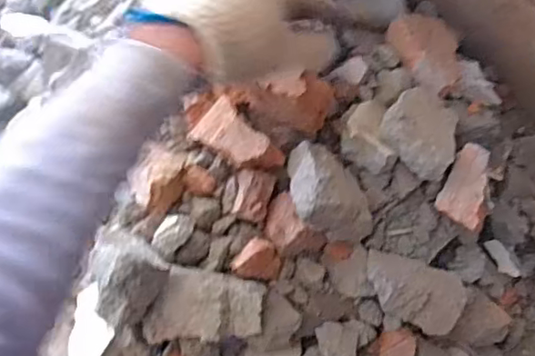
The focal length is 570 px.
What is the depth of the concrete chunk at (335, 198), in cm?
47.4
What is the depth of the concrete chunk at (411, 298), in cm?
52.5
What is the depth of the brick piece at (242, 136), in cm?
48.4
